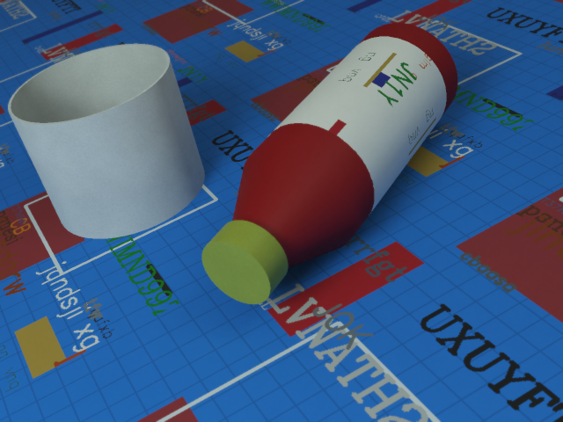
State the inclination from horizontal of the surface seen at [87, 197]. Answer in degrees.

89

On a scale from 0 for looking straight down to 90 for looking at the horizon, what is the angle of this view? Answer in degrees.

56

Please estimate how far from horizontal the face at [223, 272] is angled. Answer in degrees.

90

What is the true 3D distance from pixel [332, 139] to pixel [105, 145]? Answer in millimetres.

106

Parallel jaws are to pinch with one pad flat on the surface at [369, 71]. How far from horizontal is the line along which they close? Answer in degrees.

75

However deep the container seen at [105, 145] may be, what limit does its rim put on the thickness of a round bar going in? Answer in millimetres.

76

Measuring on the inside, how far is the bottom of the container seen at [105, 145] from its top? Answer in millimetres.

60

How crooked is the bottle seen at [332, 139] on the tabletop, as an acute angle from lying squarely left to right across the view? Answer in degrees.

59

